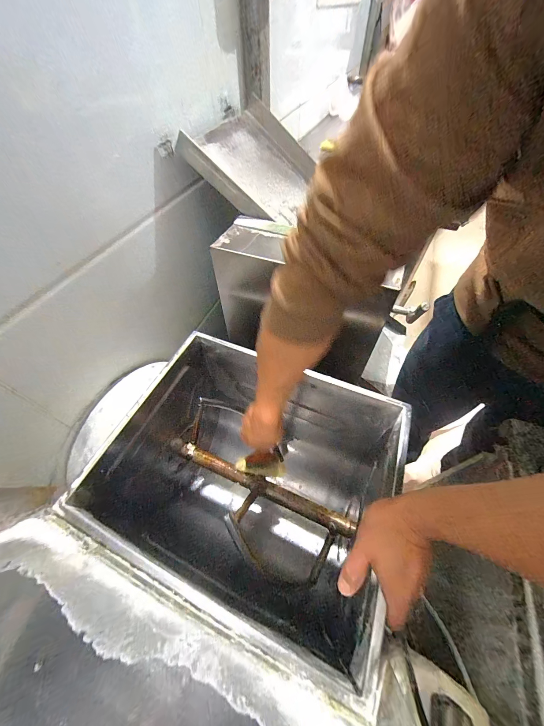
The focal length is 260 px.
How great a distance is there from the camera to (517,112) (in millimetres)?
147

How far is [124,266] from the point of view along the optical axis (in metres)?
0.453

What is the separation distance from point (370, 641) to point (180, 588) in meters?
0.202

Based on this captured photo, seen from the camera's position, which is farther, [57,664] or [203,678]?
[203,678]

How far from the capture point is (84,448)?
0.440m

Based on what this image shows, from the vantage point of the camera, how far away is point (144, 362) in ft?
1.852

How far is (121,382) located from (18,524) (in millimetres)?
251

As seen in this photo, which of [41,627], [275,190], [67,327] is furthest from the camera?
[275,190]

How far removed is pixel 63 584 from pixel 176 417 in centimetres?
33.5

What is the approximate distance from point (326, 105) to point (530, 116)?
1.339 metres

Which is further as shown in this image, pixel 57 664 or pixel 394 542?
pixel 394 542

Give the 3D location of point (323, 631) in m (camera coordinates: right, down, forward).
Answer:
(0.078, 0.409, 0.401)

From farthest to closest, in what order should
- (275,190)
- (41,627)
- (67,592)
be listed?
(275,190) → (67,592) → (41,627)

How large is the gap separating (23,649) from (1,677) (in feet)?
0.070

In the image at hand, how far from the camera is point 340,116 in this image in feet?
3.615

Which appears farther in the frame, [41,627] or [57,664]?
[41,627]

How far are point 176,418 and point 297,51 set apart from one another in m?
1.982

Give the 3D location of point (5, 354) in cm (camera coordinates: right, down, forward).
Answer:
(-36.4, -1.2, 36.1)

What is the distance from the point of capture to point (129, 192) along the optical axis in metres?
0.923

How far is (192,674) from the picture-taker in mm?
215

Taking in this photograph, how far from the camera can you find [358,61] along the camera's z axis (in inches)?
54.44

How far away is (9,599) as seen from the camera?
22.3 centimetres

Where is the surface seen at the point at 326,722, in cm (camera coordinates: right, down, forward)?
(4.4, 29.3, 21.5)
